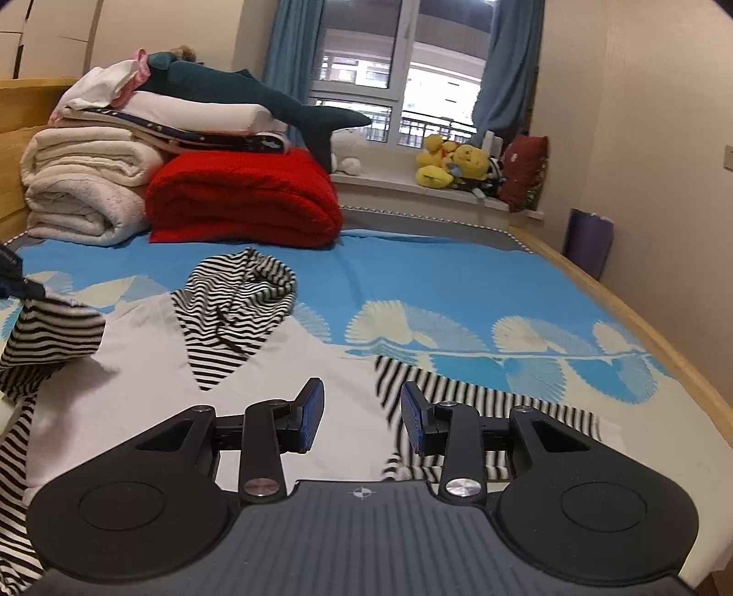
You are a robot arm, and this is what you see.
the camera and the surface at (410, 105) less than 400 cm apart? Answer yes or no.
yes
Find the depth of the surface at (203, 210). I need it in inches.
roughly 33.3 in
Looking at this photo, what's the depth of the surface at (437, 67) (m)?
roughly 1.851 m
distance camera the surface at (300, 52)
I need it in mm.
roughly 1535 mm
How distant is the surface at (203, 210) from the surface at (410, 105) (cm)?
roughly 171.8 cm
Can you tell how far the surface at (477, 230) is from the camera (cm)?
roughly 140.8 cm
